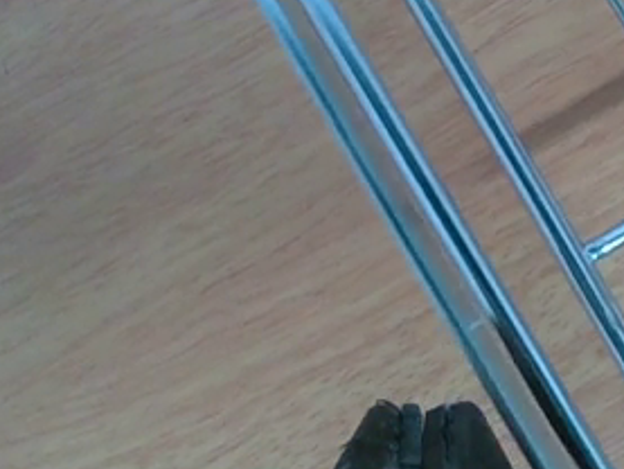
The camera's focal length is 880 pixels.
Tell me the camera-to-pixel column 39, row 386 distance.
195 millimeters
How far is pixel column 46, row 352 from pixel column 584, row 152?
118 millimeters
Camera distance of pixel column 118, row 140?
189 millimeters
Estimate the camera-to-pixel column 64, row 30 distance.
191 millimeters
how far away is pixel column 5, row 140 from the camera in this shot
195 millimeters
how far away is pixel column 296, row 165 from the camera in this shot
182 millimeters
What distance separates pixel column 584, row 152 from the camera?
170 millimeters
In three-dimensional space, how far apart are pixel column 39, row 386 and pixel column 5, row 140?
52 millimeters
